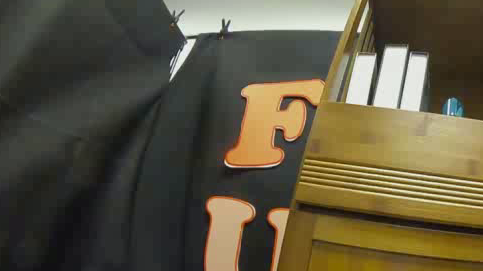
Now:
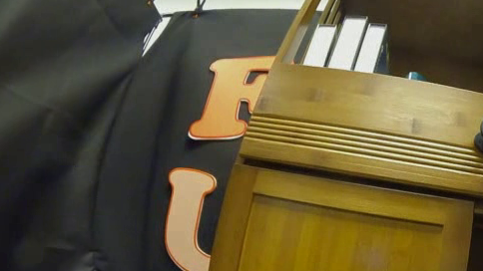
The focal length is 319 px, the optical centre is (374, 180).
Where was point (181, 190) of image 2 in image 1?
[219, 219]
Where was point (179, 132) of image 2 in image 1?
[213, 159]
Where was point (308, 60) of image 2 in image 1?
[352, 94]
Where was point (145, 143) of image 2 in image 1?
[178, 170]
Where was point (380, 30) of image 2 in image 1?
[422, 59]
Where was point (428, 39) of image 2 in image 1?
[462, 62]
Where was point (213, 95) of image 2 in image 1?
[247, 121]
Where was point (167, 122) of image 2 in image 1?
[199, 148]
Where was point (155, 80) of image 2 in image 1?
[184, 105]
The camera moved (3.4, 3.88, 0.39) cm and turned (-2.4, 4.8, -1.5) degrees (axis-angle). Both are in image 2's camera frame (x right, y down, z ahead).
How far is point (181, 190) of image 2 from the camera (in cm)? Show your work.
Match in image 1: (219, 219)
Lens distortion: too large to triangulate
Estimated depth ≈ 71.5 cm
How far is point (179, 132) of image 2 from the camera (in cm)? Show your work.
Match in image 1: (213, 159)
Lens distortion: too large to triangulate
Estimated depth ≈ 74.9 cm
